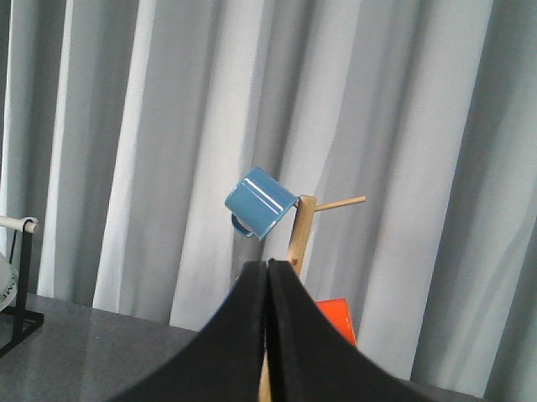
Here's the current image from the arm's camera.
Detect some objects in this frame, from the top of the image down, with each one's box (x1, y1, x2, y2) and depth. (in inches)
white curtain: [0, 0, 537, 401]; 24.6 in
blue mug: [225, 168, 300, 240]; 19.2 in
wooden mug rack: [258, 195, 366, 402]; 19.5 in
black rack: [0, 219, 44, 358]; 24.2 in

